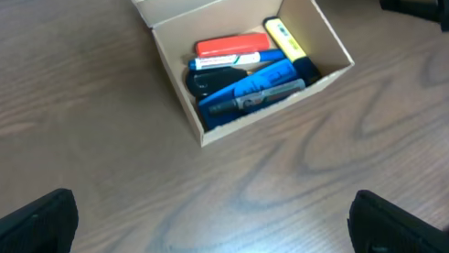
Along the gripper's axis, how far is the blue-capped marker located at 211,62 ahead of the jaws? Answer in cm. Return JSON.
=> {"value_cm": 30.8}
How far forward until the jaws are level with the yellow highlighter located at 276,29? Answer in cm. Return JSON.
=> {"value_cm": 35.7}
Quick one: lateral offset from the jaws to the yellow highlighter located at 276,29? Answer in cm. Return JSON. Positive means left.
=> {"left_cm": -9.4}
